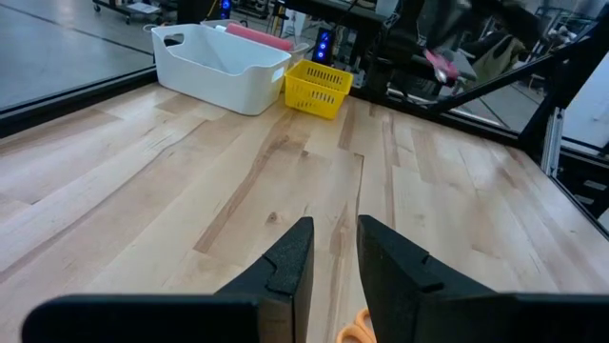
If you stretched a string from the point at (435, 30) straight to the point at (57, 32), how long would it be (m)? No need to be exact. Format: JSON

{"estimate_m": 3.70}

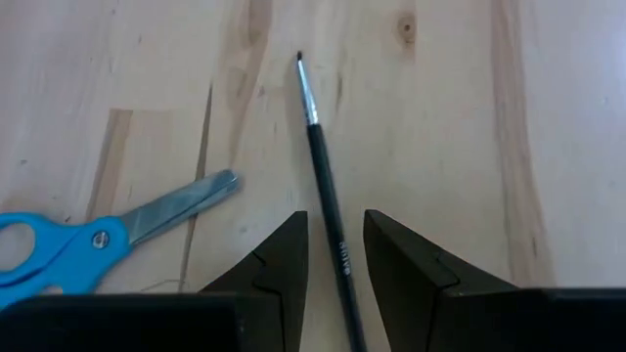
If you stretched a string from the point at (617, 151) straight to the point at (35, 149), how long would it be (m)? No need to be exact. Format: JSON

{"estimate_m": 0.23}

